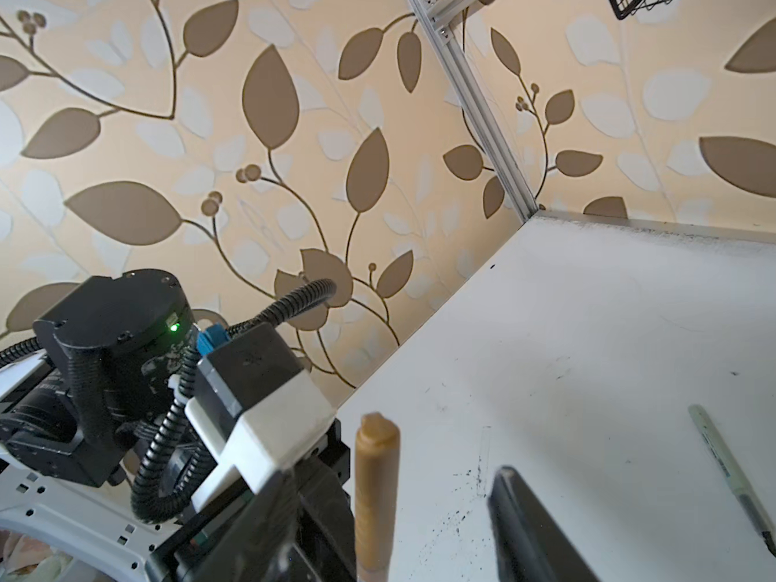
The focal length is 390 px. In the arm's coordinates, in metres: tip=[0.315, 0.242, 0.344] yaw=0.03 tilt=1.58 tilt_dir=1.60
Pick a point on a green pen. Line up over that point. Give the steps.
Green pen: at (735, 477)
Where the gripper would land: below the picture
Gap right in the picture ≈ 0.128 m
Gap up in the picture ≈ 0.161 m
Picture right, in the arm's axes = (cos(yaw), sin(yaw)) = (cos(0.03), sin(0.03)) = (1.000, 0.030)
Picture up, in the arm's axes = (-sin(yaw), cos(yaw)) = (-0.030, 1.000)
Move = gap right × picture right + gap up × picture up = 0.128 × (1.000, 0.030) + 0.161 × (-0.030, 1.000) = (0.123, 0.165) m
Goal = tip + move = (0.315, 0.242) + (0.123, 0.165) = (0.438, 0.407) m
Distance to move = √(0.123² + 0.165²) = 0.206 m
Already lined up (within 0.02 m)? 0.206 ≥ 0.02, so no
